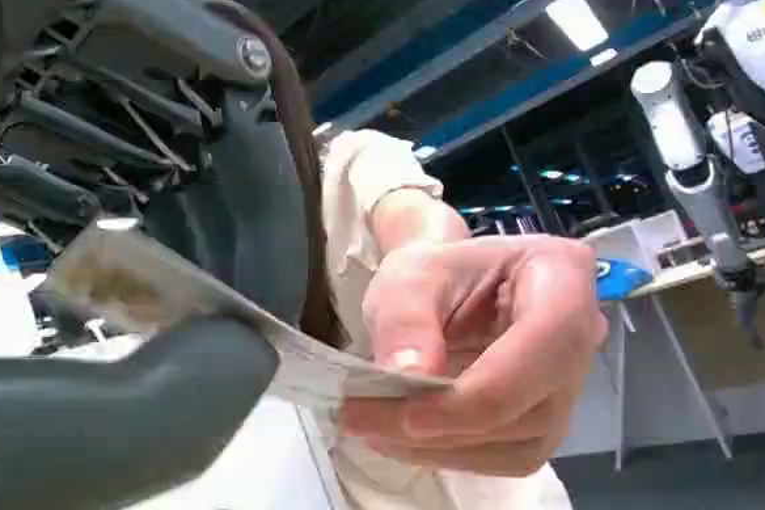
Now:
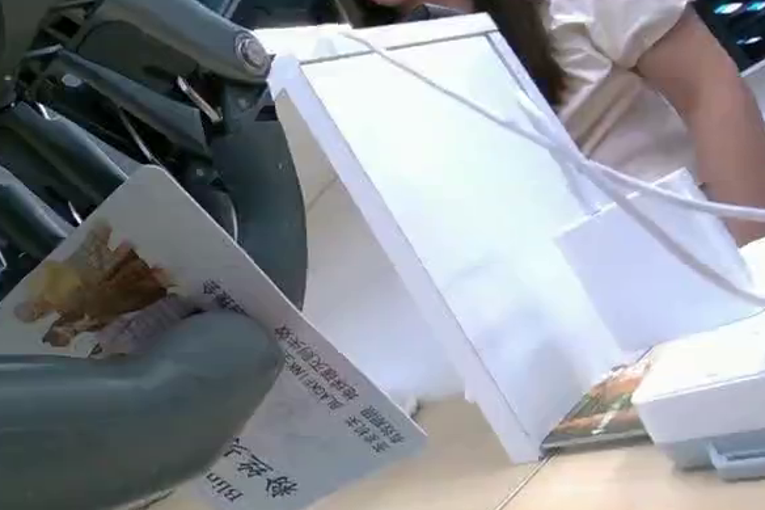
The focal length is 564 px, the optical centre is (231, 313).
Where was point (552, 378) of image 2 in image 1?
out of view
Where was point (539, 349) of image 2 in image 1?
out of view
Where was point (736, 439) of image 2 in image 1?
out of view
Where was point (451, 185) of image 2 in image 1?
[176, 501]
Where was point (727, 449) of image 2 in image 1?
out of view
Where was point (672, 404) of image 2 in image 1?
out of view
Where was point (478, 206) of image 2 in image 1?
out of view
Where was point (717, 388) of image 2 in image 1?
out of view
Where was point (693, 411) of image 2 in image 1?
out of view
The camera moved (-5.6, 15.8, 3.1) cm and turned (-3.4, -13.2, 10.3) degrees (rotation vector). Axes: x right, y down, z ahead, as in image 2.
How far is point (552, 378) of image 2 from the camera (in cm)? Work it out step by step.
In image 1: out of view, so can't triangulate
Estimated depth ≈ 27.9 cm
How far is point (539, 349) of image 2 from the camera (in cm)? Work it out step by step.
In image 1: out of view, so can't triangulate
Estimated depth ≈ 28.3 cm
